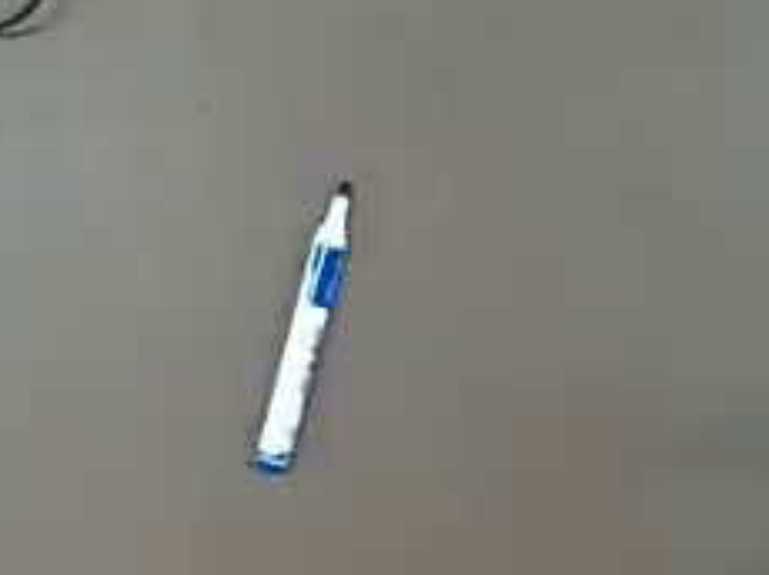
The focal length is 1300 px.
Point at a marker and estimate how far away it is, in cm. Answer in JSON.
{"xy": [332, 245], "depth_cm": 59.0}
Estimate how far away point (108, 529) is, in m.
0.618
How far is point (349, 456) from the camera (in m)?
0.609
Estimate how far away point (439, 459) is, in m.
0.608
